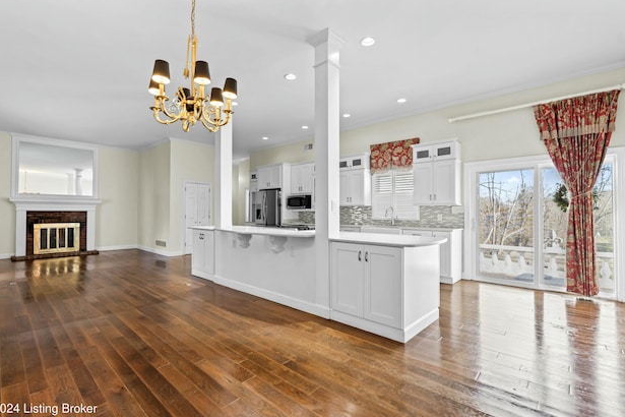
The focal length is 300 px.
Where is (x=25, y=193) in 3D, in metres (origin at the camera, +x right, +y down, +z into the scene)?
(-7.05, -0.36, 7.31)

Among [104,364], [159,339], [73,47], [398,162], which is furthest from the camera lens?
[398,162]

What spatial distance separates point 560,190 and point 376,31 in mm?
3579

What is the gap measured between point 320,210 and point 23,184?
8.21m

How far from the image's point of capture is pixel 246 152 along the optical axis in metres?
9.35

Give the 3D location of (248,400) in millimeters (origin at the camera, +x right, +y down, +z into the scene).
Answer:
(-402, 1198, 1872)

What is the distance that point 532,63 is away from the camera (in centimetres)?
394

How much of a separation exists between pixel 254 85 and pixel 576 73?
4.49 m

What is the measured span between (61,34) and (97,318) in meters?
3.08

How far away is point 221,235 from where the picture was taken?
4.88 metres

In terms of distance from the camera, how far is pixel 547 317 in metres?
3.34

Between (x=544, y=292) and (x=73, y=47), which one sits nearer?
(x=73, y=47)

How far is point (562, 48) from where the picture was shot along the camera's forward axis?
359 cm

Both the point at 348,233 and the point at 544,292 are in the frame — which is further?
the point at 544,292

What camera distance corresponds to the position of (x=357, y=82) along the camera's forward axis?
4.51 meters

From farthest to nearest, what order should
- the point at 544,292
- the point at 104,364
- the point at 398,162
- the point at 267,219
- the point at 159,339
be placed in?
the point at 267,219, the point at 398,162, the point at 544,292, the point at 159,339, the point at 104,364

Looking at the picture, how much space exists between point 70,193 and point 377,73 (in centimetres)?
835

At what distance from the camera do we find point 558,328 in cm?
306

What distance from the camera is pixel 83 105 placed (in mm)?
5362

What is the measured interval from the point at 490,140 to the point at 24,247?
10344 millimetres

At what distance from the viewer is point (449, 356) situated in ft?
8.08

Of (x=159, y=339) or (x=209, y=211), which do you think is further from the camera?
(x=209, y=211)

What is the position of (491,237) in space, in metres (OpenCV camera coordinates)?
(2.96, 0.48, 5.06)
